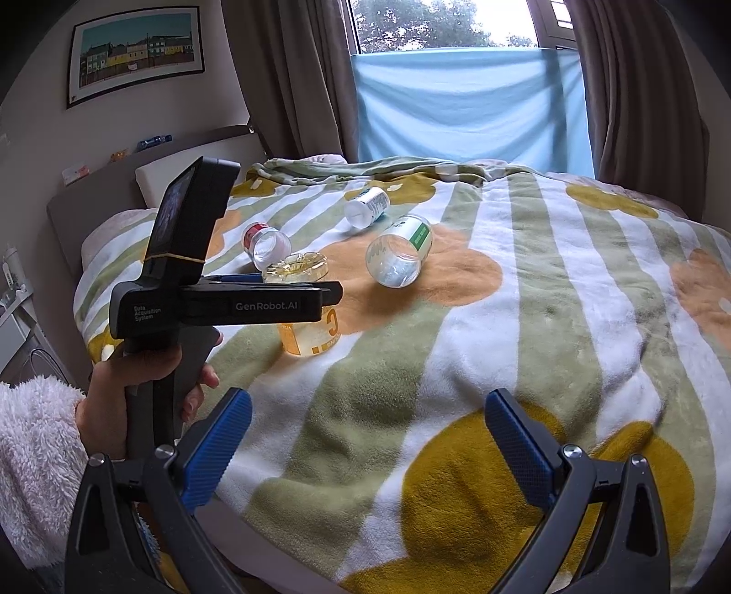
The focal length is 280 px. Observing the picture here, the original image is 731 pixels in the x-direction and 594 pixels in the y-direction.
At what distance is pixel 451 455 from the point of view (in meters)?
0.151

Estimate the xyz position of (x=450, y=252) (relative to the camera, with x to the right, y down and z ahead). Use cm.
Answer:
(11.2, -7.8, 36.2)

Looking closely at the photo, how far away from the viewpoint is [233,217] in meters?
0.662

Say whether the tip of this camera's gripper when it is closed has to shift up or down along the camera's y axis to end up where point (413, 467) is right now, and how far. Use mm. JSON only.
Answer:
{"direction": "down", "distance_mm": 60}

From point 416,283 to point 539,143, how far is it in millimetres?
1144

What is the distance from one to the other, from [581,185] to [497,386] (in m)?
0.614

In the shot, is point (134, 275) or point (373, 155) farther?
point (373, 155)

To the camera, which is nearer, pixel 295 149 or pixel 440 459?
pixel 440 459

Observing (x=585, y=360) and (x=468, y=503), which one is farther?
(x=585, y=360)

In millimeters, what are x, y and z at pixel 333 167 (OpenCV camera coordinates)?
(-119, -499, 887)

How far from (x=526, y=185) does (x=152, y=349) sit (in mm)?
691

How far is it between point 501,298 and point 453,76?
1.200 meters

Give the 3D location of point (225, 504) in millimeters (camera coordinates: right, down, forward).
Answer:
(-101, 138, 145)

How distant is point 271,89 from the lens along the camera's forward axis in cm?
100.6

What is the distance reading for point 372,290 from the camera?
320 millimetres

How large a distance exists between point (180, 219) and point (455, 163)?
2.551ft

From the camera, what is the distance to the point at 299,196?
2.490ft

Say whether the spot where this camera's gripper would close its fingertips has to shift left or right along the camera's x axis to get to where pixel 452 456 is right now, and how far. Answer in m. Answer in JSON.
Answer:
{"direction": "right", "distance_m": 0.051}

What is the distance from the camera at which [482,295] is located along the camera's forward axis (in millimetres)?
268

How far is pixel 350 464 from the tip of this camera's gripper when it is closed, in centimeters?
7.3

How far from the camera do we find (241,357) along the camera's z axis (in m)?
0.258

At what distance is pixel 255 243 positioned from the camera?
0.384 metres

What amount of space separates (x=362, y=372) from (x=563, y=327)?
17.7cm

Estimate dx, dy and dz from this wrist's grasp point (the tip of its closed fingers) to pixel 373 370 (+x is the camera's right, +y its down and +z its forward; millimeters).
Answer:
(3, 8, 75)

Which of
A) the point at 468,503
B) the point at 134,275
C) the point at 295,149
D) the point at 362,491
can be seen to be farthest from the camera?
the point at 295,149

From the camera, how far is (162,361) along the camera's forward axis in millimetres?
119

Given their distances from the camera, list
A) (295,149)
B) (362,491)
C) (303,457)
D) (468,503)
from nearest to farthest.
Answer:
(468,503)
(362,491)
(303,457)
(295,149)
